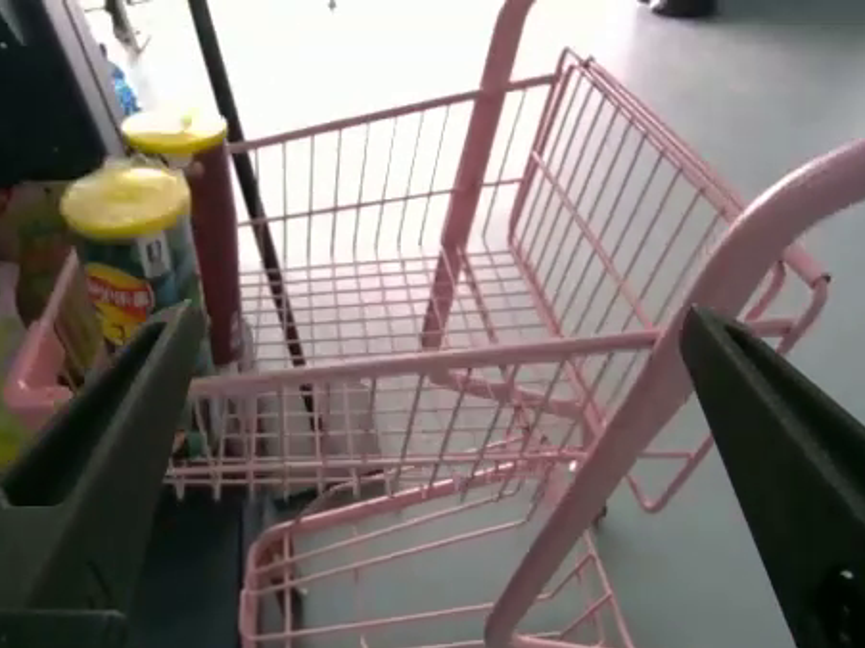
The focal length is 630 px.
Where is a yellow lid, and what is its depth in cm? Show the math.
Pixel: (125, 202)
Edge pixels: (62, 201), (188, 201)
Span in the image = 188 − 62 = 126 px
Actual span ≈ 6.8 cm
Distance = focal length × actual span ÷ span in the image = 630 × 6.8 ÷ 126 = 34.0 cm
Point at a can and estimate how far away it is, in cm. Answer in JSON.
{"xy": [175, 137], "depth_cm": 41.7}
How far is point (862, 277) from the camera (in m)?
1.542
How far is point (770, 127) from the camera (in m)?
2.099
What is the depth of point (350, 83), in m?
2.582
